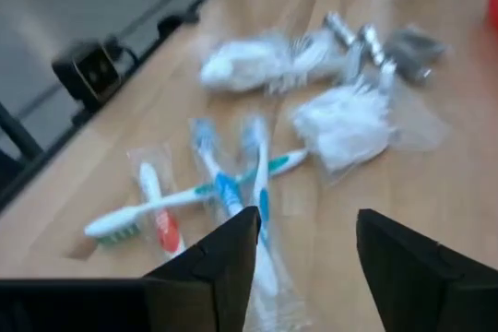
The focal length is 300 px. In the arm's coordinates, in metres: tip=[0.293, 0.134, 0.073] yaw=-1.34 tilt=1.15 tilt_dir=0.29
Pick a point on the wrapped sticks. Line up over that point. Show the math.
Wrapped sticks: at (229, 188)
Where the gripper would land: (311, 301)
Gap right in the image ~ -0.049 m
Gap up in the image ~ 0.067 m
Image right, in the arm's axes = (cos(yaw), sin(yaw)) = (cos(-1.34), sin(-1.34)) = (0.229, -0.973)
Image up, in the arm's axes = (-sin(yaw), cos(yaw)) = (0.973, 0.229)
Move = gap right * image right + gap up * image up = -0.049 * (0.229, -0.973) + 0.067 * (0.973, 0.229) = (0.054, 0.063) m
Target = tip + move = (0.293, 0.134) + (0.054, 0.063) = (0.347, 0.197) m
Length of the move = sqrt(0.054**2 + 0.063**2) = 0.083 m
Lined up before the move (within 0.02 m)? 0.083 >= 0.02, so no
